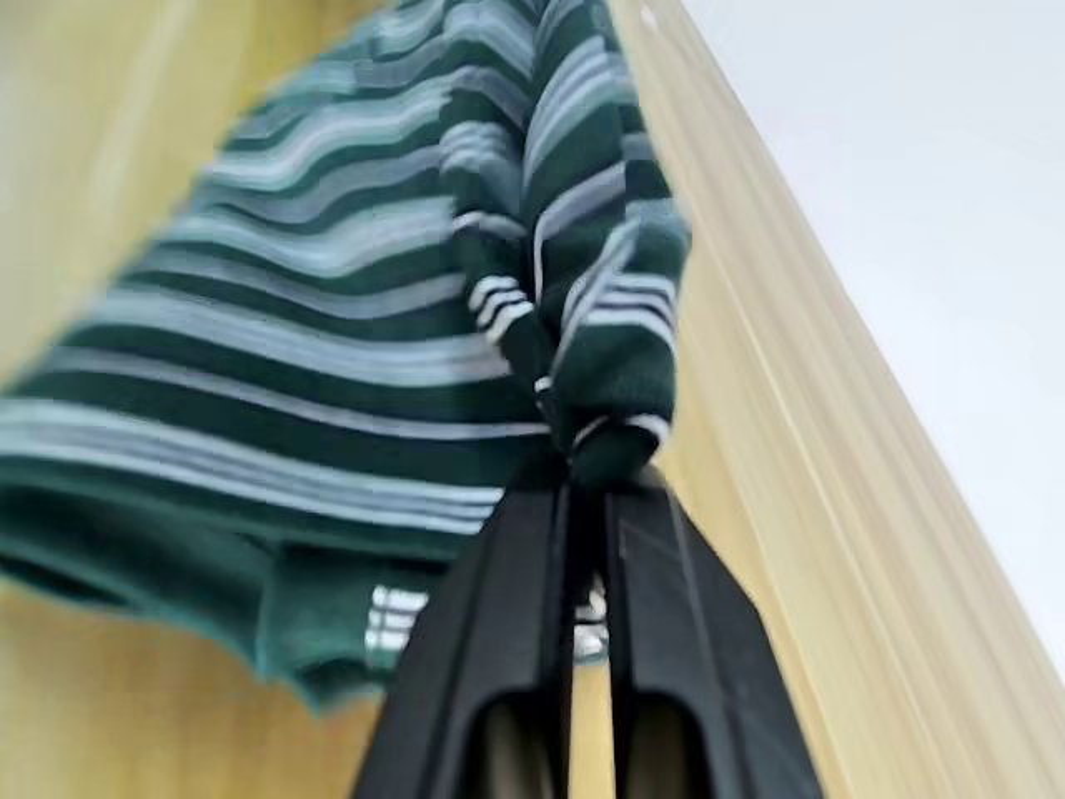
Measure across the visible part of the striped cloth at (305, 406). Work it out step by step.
Physical size ≈ 16.3 cm
Opposite edges: (75, 602), (641, 122)
Size in pixels = √((641 - 75)² + (602 - 122)²) = 742 px
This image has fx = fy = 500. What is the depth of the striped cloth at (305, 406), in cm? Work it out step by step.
Distance from the camera = focal length × physical size / size in pixels = 500 × 16.3 / 742 = 11.0 cm
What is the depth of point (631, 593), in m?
0.061
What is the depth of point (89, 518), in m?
0.108
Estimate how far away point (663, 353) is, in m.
0.077
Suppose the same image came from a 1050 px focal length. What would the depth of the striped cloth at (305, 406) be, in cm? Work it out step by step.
Distance from the camera = focal length × physical size / size in pixels = 1050 × 16.3 / 742 = 23.1 cm
